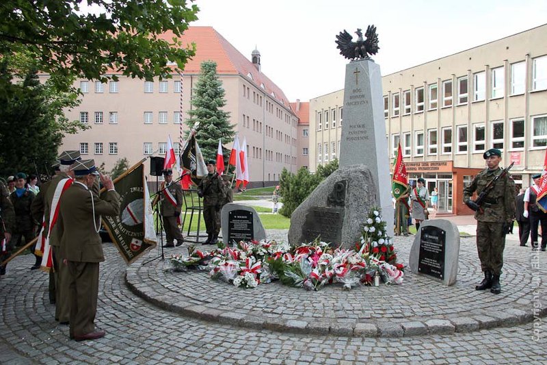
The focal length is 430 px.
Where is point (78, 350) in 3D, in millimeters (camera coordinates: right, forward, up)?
(-2080, 4586, -1792)

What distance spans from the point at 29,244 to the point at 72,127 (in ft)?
124

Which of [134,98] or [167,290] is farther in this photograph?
[134,98]

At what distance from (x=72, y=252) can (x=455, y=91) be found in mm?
30105

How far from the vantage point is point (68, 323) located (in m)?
5.43

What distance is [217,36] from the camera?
58.5m

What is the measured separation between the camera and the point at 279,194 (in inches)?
971

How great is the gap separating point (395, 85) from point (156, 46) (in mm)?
29690

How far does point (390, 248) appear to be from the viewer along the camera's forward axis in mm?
7512

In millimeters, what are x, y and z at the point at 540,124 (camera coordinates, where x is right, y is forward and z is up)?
(15440, 24891, 3321)

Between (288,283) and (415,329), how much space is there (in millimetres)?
2244

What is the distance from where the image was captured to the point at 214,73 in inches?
1558

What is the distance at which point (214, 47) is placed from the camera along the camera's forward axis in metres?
56.7

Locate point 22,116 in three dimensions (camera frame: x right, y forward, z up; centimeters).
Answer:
(-1023, 1758, 271)

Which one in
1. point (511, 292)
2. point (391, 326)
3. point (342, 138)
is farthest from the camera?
point (342, 138)

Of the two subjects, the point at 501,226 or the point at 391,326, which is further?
the point at 501,226

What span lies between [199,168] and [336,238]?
537 cm

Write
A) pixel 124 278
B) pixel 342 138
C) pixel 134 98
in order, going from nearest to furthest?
pixel 124 278
pixel 342 138
pixel 134 98

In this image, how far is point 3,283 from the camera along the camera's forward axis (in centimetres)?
744

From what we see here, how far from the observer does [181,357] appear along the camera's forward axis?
441 centimetres

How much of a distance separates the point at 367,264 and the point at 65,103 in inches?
1303

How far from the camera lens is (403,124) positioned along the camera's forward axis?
34.9 meters
